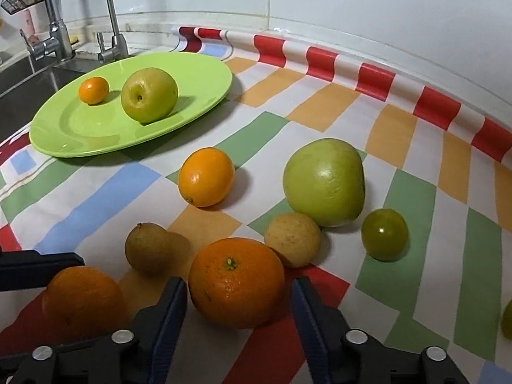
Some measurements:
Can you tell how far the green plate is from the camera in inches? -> 9.5 inches.
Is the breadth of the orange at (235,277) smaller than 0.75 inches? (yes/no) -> No.
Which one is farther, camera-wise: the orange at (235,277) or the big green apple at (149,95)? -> The big green apple.
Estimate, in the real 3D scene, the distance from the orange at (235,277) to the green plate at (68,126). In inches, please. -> 9.6 inches.
